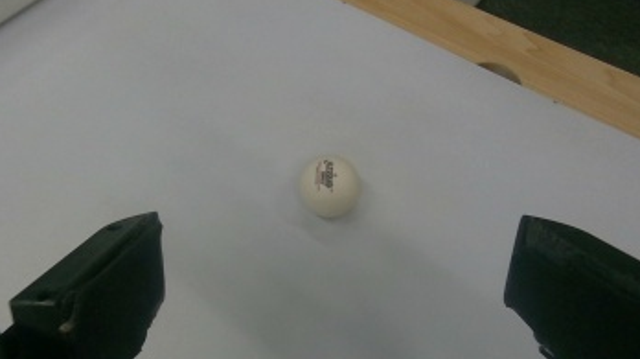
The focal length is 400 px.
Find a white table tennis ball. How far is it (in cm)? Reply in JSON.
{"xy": [330, 188], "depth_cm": 24.1}
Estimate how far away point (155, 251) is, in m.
0.083
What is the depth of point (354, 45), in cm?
34.7
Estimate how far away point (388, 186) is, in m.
0.286
